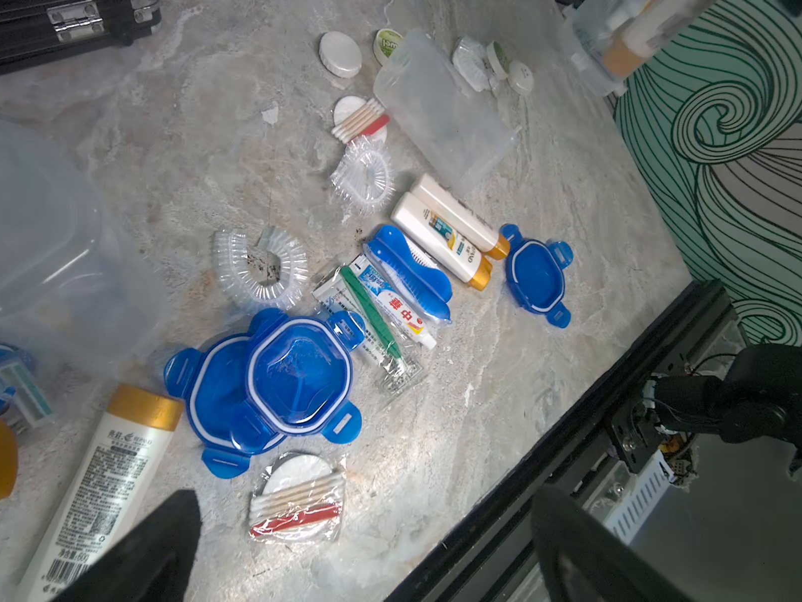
Q1. How far must the end effector travel sideways and vertically to aim directly at the bottle seen at 423,224?
(A) 0.058 meters left / 0.005 meters up
(B) 0.058 meters right / 0.005 meters up
A1. B

Q2. Find: distance between gripper tips and the green toothbrush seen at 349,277.
(A) 0.225 meters
(B) 0.462 meters
A2. A

Q3. Which way is the toothpaste tube seen at 386,297, left or right of the gripper jaws?
(A) left
(B) right
A3. B

Q4. Along the approach vector, what's the offset from the TCP to the bottle seen at 423,224?
(A) 0.270 meters
(B) 0.157 meters
A4. A

